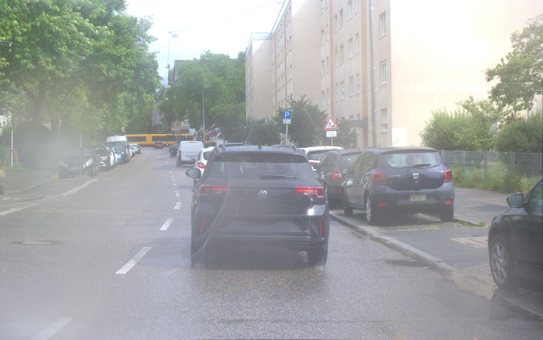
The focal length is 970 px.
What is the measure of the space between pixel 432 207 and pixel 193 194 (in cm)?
831

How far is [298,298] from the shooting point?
32.1ft

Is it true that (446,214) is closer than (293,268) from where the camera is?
No

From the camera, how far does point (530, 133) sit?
30465 mm

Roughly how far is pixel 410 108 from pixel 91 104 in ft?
101

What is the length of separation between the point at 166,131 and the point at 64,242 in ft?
13.9

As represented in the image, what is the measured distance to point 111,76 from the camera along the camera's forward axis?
5858cm

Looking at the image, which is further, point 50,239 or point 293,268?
point 50,239

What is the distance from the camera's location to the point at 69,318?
8.63 metres

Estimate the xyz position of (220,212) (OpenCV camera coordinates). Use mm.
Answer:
(-586, 545, 11488)

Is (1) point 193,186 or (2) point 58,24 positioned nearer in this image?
(1) point 193,186

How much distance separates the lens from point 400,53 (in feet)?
176

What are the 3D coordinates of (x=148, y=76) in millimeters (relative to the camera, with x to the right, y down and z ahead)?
(-7567, -5583, 60474)

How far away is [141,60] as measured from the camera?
60.4 m

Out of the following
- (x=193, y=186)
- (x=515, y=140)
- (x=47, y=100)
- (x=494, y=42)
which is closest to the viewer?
(x=193, y=186)

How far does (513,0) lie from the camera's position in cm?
5379

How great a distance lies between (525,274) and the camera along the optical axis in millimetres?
10037

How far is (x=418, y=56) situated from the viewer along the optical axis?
53.7 metres

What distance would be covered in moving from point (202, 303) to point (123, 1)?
53.8m

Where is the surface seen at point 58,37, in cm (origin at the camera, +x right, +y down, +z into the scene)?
(-759, -461, 3490)

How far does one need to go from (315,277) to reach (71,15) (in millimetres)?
26947

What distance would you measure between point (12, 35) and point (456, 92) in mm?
27255

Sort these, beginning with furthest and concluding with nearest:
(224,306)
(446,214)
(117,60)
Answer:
1. (117,60)
2. (446,214)
3. (224,306)
